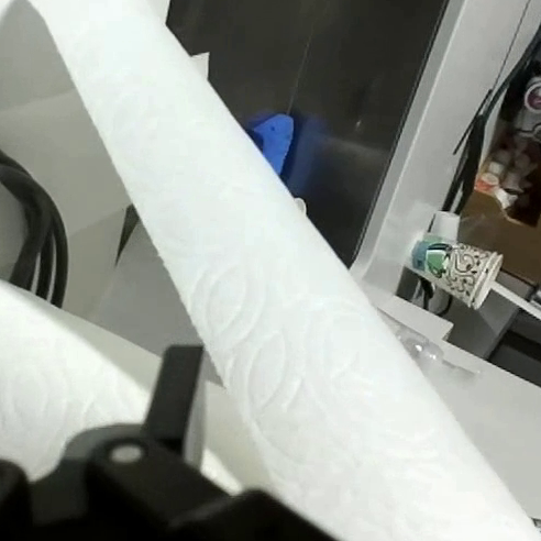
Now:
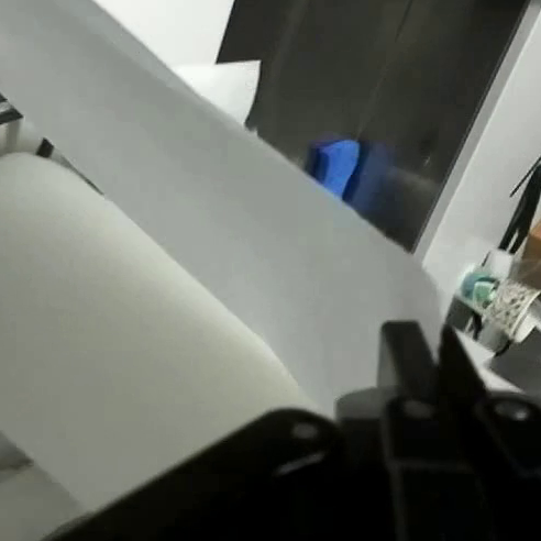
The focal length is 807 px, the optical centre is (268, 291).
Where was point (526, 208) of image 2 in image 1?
[467, 163]
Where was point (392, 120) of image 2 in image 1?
[328, 88]
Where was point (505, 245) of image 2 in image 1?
[448, 206]
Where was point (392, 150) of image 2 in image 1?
[324, 118]
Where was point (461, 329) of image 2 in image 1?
[408, 298]
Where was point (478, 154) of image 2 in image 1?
[425, 116]
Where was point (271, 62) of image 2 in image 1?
[217, 51]
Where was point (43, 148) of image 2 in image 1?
out of view
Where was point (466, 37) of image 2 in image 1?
out of view
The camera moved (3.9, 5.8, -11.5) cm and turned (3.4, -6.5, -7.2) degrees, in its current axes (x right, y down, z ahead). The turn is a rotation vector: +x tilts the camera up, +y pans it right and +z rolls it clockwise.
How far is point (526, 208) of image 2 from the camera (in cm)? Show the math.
Match in image 1: (467, 163)
Lens distortion: small
Corrected for the turn = (467, 163) rotated by (-3.4, 6.5, 7.2) degrees = (578, 240)
Disparity in x = 578 − 526 = 52 px
Pixels from centre = 578 − 268 = 310 px
Depth = (focal length × move right − pixels from centre × move ahead) / disparity = (807 × 3.9 − 310 × (-11.5)) / 52 = (3147.3 − (-3565)) / 52 = 6712.3 / 52 = 129.1 cm
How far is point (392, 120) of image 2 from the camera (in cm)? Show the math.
Match in image 1: (328, 88)
Lens distortion: small
Corrected for the turn = (328, 88) rotated by (-3.4, 6.5, 7.2) degrees = (442, 150)
Disparity in x = 442 − 392 = 50 px
Pixels from centre = 442 − 268 = 174 px
Depth = (focal length × move right − pixels from centre × move ahead) / disparity = (807 × 3.9 − 174 × (-11.5)) / 50 = (3147.3 − (-2001)) / 50 = 5148.3 / 50 = 103.0 cm
